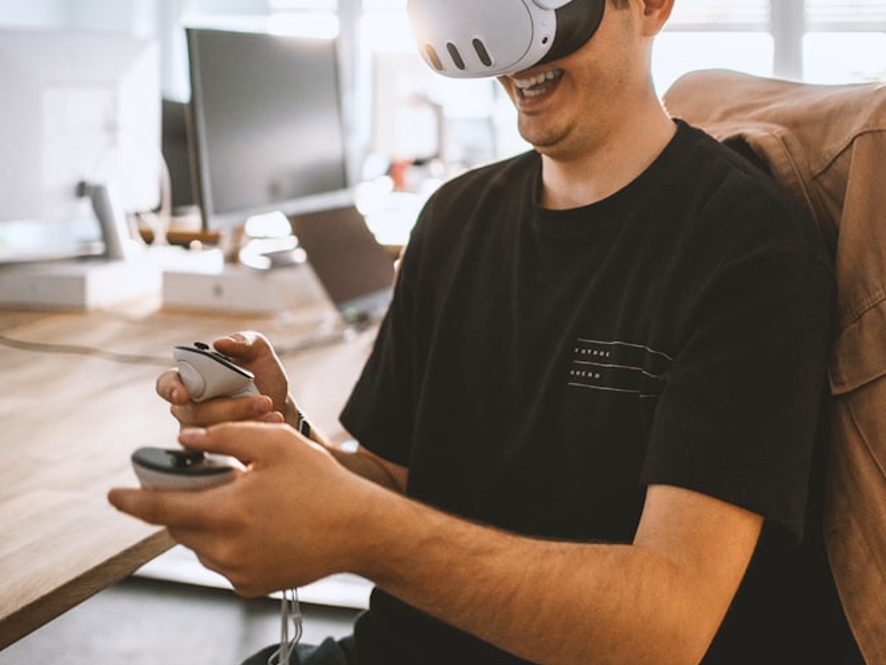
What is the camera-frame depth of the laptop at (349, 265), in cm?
247.9
